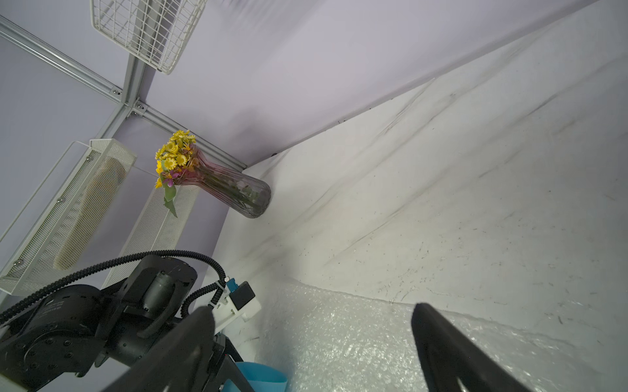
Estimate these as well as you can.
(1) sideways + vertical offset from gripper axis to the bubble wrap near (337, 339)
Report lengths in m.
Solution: It's 0.037 m right and 0.222 m down in the gripper's frame.
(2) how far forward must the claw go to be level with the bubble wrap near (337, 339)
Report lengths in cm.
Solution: Approximately 12.8 cm.
